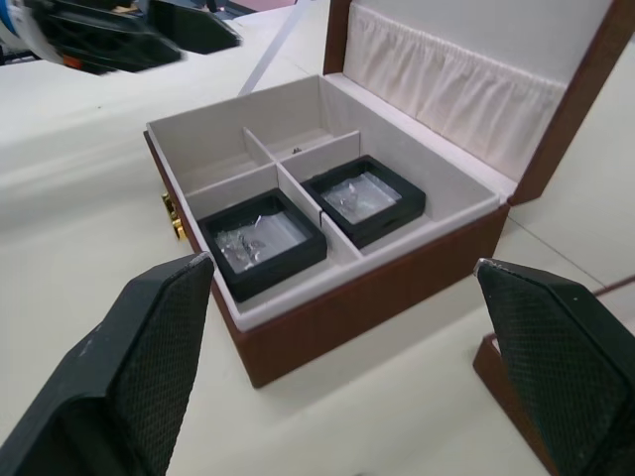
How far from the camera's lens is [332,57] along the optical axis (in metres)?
0.358

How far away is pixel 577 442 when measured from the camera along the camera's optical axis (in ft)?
0.220

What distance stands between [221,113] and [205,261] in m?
0.268

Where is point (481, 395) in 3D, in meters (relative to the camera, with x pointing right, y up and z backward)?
(0.087, -0.083, -0.200)

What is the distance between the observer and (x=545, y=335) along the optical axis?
7.5 cm

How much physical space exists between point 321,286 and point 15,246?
270 mm

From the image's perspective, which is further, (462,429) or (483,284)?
(462,429)

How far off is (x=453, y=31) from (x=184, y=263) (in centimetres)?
24.8

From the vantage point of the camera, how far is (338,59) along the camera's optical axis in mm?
361

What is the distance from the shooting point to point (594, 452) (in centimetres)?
6.4

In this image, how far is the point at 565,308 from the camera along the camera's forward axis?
0.070 meters

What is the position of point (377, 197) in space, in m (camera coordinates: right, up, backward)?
(0.046, 0.029, -0.289)

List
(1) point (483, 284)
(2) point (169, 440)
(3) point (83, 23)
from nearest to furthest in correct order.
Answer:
(2) point (169, 440) < (1) point (483, 284) < (3) point (83, 23)

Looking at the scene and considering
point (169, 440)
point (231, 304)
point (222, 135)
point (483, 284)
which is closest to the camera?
point (169, 440)

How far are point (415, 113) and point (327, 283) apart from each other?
17.4cm

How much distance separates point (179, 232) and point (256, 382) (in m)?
0.102

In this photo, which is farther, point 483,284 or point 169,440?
point 483,284

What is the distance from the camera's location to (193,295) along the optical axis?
0.290 ft

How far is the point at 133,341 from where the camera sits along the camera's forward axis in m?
0.062

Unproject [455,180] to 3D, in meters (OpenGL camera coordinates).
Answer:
(0.090, 0.036, -0.247)

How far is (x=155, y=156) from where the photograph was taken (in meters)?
0.298

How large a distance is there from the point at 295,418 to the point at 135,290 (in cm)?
15.3

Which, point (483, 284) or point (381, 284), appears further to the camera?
point (381, 284)
